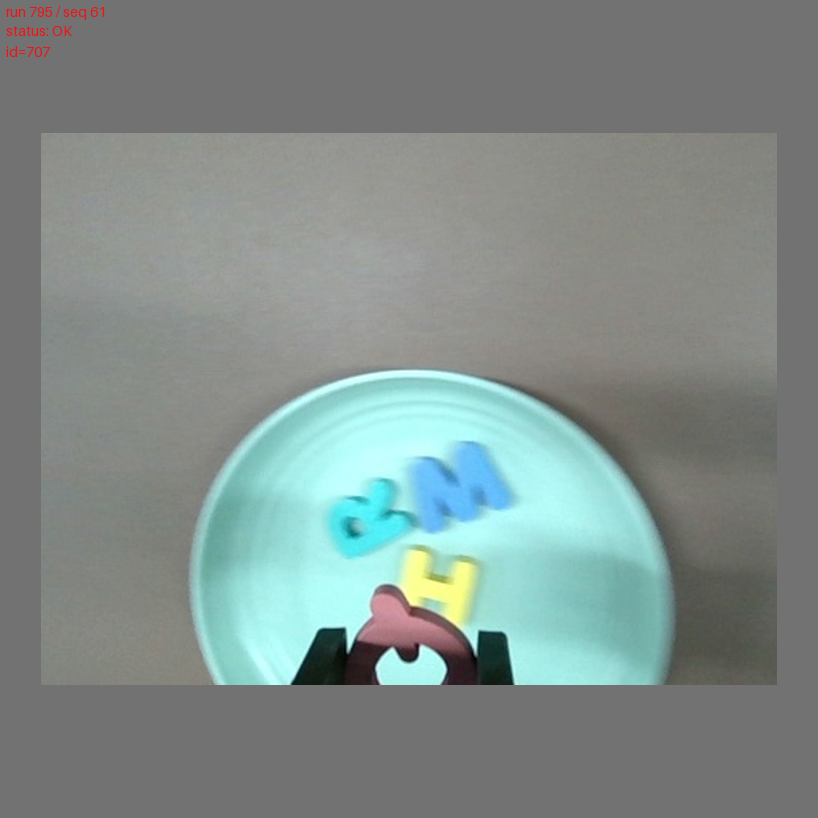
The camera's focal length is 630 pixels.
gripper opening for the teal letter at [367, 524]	3.0 cm
